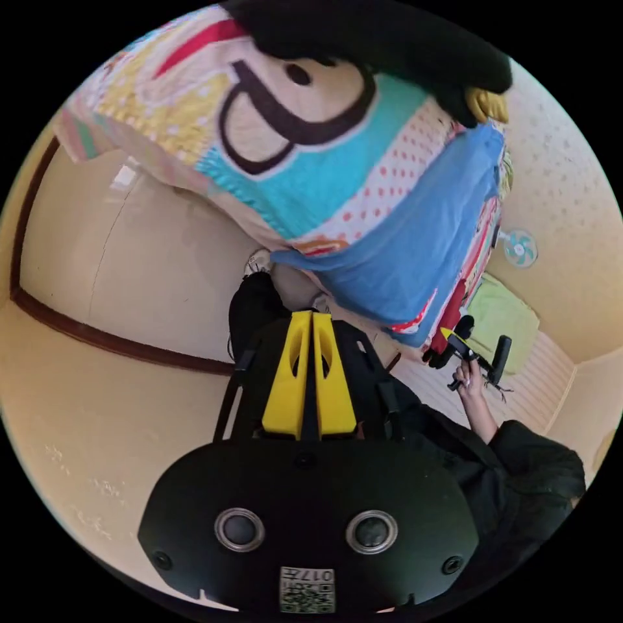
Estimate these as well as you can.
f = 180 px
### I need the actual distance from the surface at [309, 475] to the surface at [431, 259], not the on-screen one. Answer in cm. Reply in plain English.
Roughly 35.6 cm.

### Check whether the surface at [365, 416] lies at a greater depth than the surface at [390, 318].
No.

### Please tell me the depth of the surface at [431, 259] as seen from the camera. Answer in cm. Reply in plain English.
Approximately 28.3 cm.

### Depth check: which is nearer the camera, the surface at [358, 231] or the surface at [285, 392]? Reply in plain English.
The surface at [285, 392] is nearer.

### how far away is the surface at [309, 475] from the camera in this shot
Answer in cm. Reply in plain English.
About 4.2 cm.

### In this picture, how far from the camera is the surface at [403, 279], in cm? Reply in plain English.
Its depth is about 26.5 cm.

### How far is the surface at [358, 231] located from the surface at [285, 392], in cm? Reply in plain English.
My estimate is 17.0 cm.

